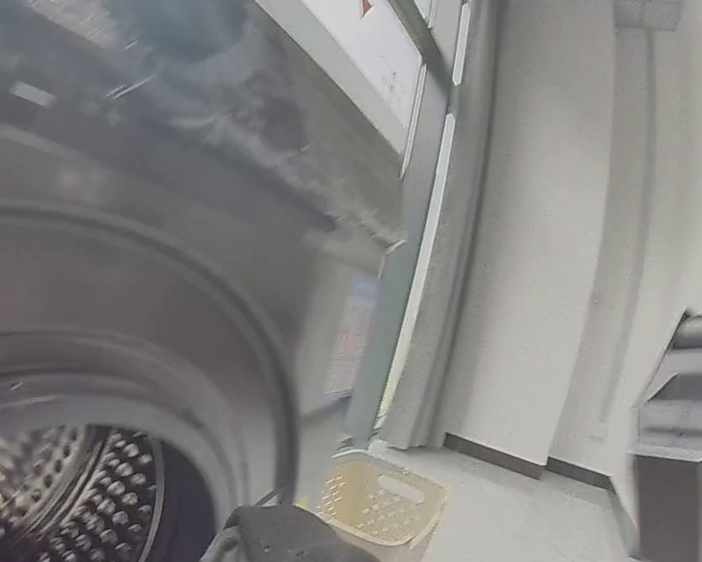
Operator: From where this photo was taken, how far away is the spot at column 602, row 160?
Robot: Estimated at 226.0 centimeters.
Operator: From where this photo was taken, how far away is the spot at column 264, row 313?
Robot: Estimated at 26.0 centimeters.
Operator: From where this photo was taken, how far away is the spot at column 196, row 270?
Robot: Estimated at 20.4 centimeters.
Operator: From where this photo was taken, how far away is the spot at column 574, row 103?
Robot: Estimated at 234.8 centimeters.
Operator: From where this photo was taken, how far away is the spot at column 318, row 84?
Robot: Estimated at 27.5 centimeters.
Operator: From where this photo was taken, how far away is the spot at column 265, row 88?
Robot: Estimated at 22.0 centimeters.
